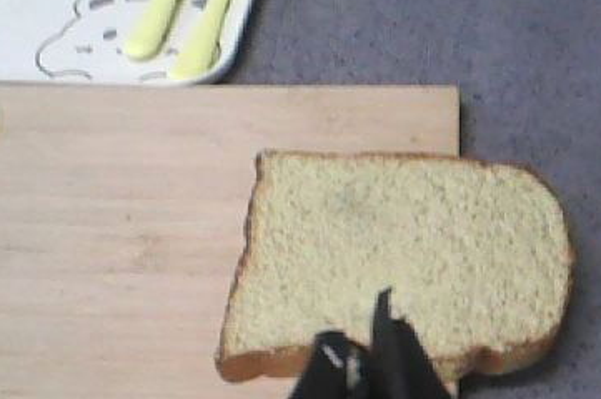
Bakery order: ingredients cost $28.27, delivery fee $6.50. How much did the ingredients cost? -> $28.27
Sideways, where's the thick greenish-tan bread at pixel (398, 255) compared to the fingertips (m)? Use a full sentence. -> With respect to the gripper tips, the lateral displacement of the thick greenish-tan bread at pixel (398, 255) is 0.016 meters to the right.
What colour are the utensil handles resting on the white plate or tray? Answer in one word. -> Yellow
What is the remaining forward travel for the fingers to reach the wooden cutting board at pixel (59, 305) (m)? Use a full sentence. -> The forward offset of the wooden cutting board at pixel (59, 305) from the gripper's fingertips along the gripper's pointing direction is 0.221 meters.
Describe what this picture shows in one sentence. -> A black gripper is in front of a thick slice of bread that lies partly on a wooden board, with yellow-handled utensils on a white plate or tray nearby.
